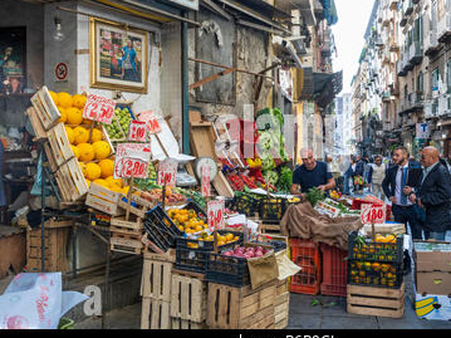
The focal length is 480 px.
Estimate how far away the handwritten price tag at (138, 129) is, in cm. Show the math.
Edges: (137, 120), (137, 142)
Physical span ~ 27.0 cm
Apparent span = 142 - 120 = 22 px
Depth = focal length * physical span / apparent span = 480 * 27.0 / 22 = 589.1 cm
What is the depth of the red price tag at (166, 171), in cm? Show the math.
Edges: (167, 158), (167, 186)
Physical span ~ 30.9 cm
Apparent span = 186 - 158 = 28 px
Depth = focal length * physical span / apparent span = 480 * 30.9 / 28 = 529.7 cm
